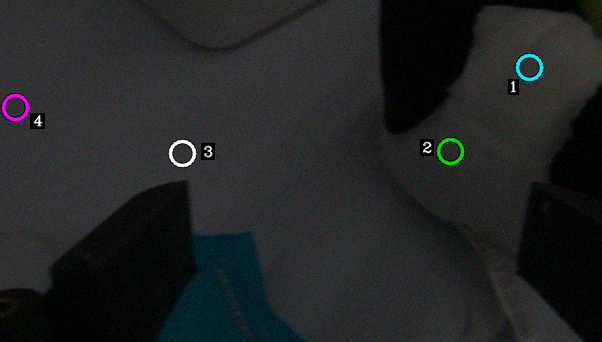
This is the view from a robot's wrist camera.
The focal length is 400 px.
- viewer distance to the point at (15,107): 11.1in
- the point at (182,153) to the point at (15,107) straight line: 4.9in
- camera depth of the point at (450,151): 7.2in
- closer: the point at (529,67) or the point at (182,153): The point at (529,67)
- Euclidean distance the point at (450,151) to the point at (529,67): 1.9in
